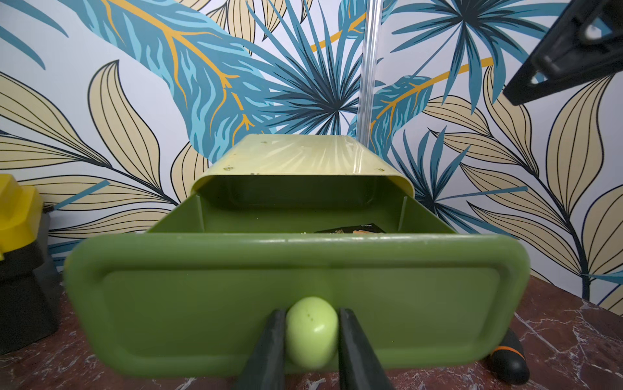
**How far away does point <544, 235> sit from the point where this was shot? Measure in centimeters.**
44.7 centimetres

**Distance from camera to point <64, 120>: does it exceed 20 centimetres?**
yes

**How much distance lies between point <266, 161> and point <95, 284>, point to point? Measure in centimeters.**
14.9 centimetres

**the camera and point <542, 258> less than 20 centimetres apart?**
no

